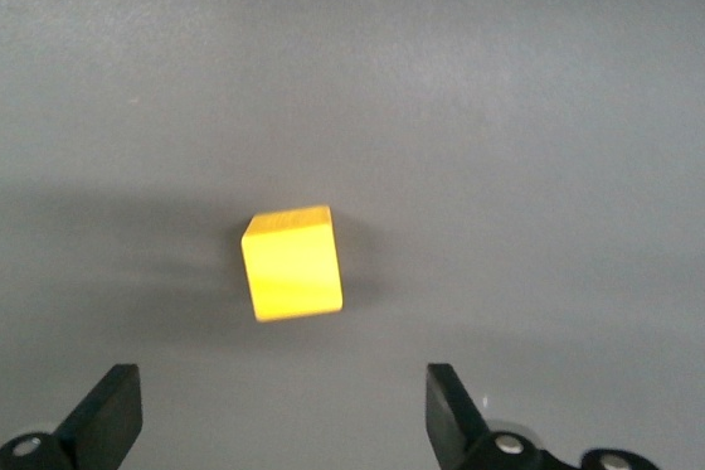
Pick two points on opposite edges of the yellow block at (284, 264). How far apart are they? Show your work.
Physical size ≈ 4.9 cm
Opposite edges: (246, 270), (336, 257)
Apparent size = √((336 − 246)² + (270 − 257)²) = 91 px
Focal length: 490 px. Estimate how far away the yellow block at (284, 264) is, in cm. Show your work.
Distance = focal length × physical size ÷ apparent size = 490 × 4.9 ÷ 91 = 26.4 cm
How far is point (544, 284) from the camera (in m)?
0.321
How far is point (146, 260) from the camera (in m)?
0.320
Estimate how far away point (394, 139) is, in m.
0.302
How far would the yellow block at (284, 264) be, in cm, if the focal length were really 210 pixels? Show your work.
Distance = focal length × physical size ÷ apparent size = 210 × 4.9 ÷ 91 = 11.3 cm
